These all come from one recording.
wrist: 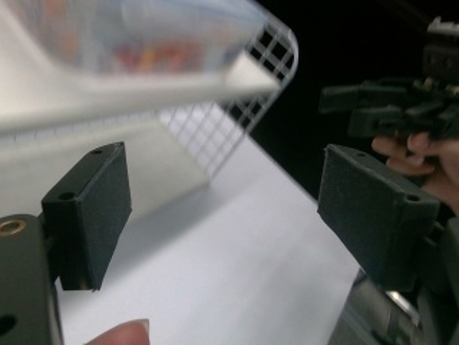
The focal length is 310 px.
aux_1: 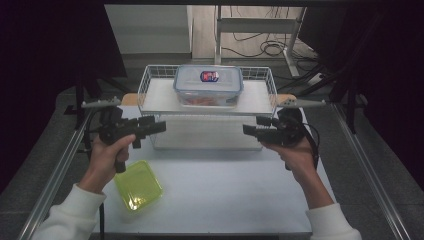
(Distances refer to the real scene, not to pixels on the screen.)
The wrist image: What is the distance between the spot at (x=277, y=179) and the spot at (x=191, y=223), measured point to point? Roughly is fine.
approx 11 inches
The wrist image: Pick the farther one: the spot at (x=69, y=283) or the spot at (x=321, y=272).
The spot at (x=321, y=272) is the farther one.
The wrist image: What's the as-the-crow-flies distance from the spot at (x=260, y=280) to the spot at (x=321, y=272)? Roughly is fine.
My estimate is 6 inches.
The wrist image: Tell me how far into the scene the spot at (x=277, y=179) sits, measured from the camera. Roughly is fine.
It's 26 inches away.
